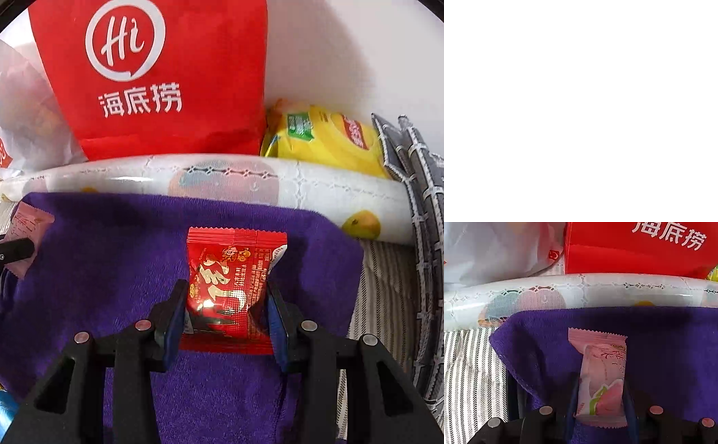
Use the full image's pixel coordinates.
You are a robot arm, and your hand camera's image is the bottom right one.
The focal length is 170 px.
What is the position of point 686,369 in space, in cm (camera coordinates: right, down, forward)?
(11.5, 4.1, 16.1)

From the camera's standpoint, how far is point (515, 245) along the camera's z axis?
0.477ft

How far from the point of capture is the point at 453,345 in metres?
0.152

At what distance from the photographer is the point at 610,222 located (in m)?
0.144

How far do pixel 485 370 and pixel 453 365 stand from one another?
42 mm

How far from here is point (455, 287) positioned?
0.438 feet

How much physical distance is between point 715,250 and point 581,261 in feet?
0.593

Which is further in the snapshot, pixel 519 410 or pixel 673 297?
pixel 673 297

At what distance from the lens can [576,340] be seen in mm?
136

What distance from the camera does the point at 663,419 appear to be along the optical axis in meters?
0.063

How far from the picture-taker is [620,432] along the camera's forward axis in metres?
0.128

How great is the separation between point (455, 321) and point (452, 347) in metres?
0.037

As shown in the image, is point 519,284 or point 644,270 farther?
point 644,270

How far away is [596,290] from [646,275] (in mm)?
62

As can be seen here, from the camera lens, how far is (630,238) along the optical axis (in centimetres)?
16.2

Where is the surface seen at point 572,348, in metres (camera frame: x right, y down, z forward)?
(-0.007, 0.014, 0.154)
